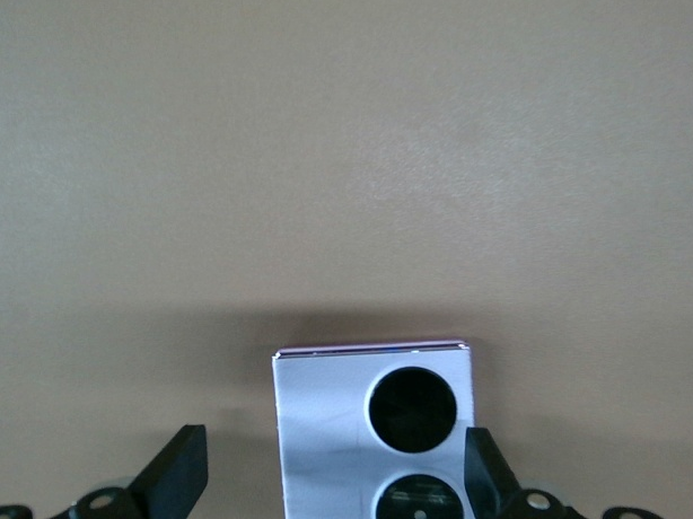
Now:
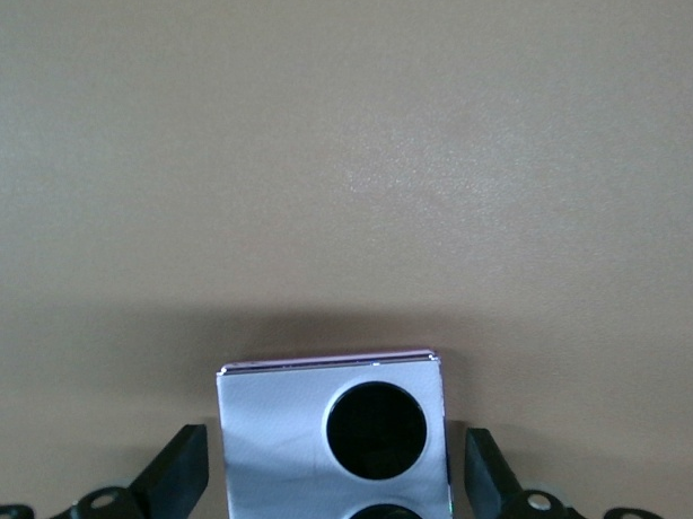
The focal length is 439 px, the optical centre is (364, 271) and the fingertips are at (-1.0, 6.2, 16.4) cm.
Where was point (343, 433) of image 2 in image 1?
[383, 411]
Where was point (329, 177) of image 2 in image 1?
[354, 188]
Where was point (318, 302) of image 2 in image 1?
[353, 299]
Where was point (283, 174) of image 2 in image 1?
[313, 187]
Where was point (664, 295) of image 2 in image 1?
[666, 275]
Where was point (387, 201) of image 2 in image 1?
[408, 206]
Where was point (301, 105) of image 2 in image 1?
[325, 125]
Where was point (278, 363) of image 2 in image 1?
[326, 349]
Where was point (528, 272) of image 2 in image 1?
[539, 262]
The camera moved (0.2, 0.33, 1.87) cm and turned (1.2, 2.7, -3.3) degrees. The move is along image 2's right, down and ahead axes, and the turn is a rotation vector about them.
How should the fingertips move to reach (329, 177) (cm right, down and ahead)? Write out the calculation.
In image 1: (354, 188)
Lens distortion: small
Without the rotation = (354, 188) rotated by (-1.2, -2.7, 3.3) degrees = (338, 196)
Disparity in y = 196 - 177 = 19 px
Pixels from centre = 196 - 271 = -75 px
Depth = (focal length · move down - pixels from centre · move ahead) / disparity = (439 · 0.33 - (-75) · 1.87) / 19 = (144.87 - (-140.25)) / 19 = 285.12 / 19 = 15.0 cm
Right of the camera = (x - centre x) · depth / focal length = (329 - 364) · 15.0 / 439 = -1.2 cm
Down from the camera = (y - centre y) · depth / focal length = (177 - 271) · 15.0 / 439 = -3.2 cm
From the fingertips = (right, down, depth) - fingertips = (-1.2, -3.2, 15.0) - (-1.0, 6.2, 16.4) = (-0.2, -9.4, -1.4) cm
Would closing now pinch that exact spot? no
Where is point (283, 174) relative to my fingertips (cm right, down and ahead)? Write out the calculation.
In image 1: (313, 187)
Lens distortion: small
Without the rotation = (313, 187) rotated by (-1.2, -2.7, 3.3) degrees = (297, 193)
Disparity in y = 193 - 174 = 19 px
Pixels from centre = 193 - 271 = -78 px
Depth = (focal length · move down - pixels from centre · move ahead) / disparity = (439 · 0.33 - (-78) · 1.87) / 19 = (144.87 - (-145.86)) / 19 = 290.73 / 19 = 15.3 cm
Right of the camera = (x - centre x) · depth / focal length = (283 - 364) · 15.3 / 439 = -2.8 cm
Down from the camera = (y - centre y) · depth / focal length = (174 - 271) · 15.3 / 439 = -3.4 cm
From the fingertips = (right, down, depth) - fingertips = (-2.8, -3.4, 15.3) - (-1.0, 6.2, 16.4) = (-1.8, -9.6, -1.1) cm
Would closing now pinch that exact spot? no
